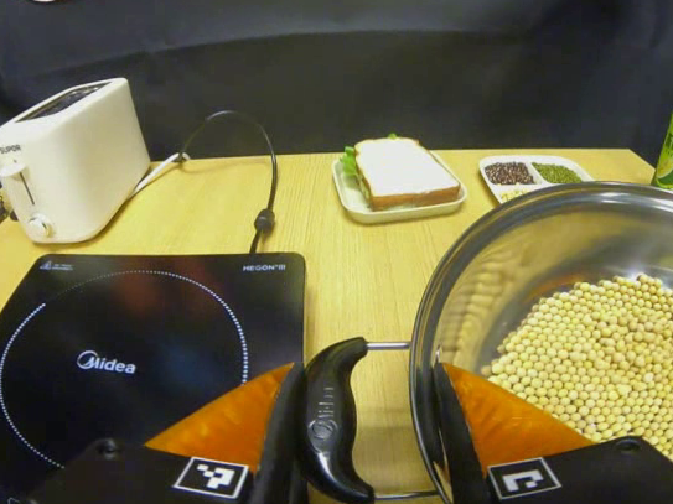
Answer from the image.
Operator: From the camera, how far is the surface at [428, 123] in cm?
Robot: Around 60.9 cm.
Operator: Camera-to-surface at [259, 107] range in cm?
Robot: Depth: 58.5 cm.
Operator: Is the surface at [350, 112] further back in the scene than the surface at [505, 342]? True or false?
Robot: True.
